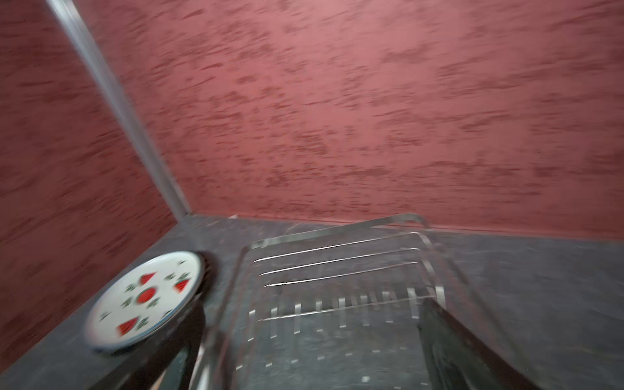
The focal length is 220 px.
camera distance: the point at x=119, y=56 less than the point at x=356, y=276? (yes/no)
No

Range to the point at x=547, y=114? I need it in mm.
Around 328 mm

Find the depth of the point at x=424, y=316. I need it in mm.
Around 88 mm

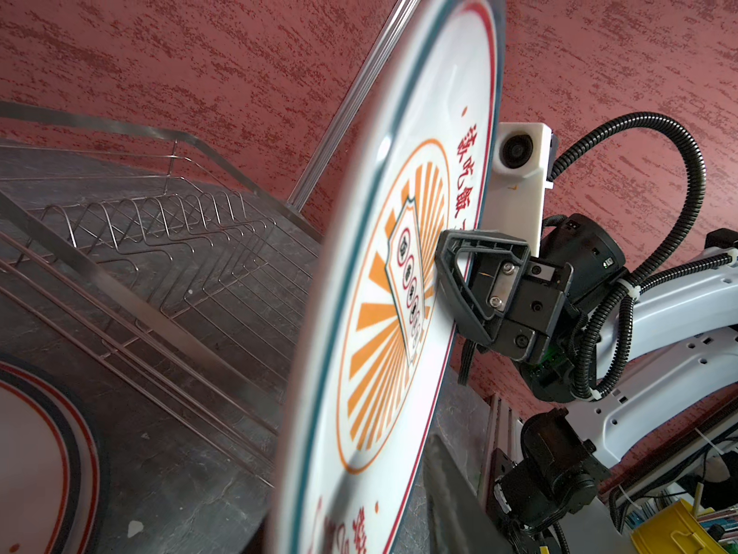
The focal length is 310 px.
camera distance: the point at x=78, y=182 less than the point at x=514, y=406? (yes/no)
Yes

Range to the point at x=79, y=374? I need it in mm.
Around 250 mm

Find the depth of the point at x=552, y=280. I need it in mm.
Around 194 mm

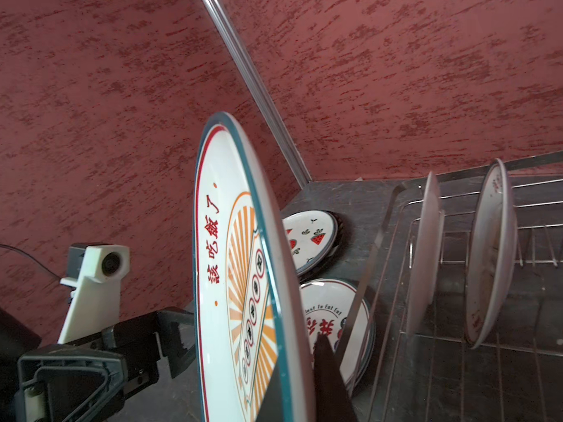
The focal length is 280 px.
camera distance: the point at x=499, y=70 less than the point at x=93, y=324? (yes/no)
No

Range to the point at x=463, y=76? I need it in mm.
Around 446 mm

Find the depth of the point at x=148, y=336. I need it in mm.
Around 312 mm

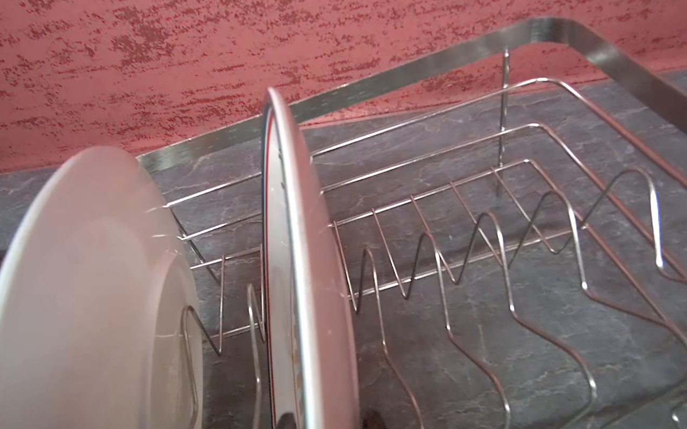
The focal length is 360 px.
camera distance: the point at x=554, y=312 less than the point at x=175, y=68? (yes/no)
Yes

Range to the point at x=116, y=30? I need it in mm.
Around 361 mm

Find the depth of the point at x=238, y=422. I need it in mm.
Around 219 mm

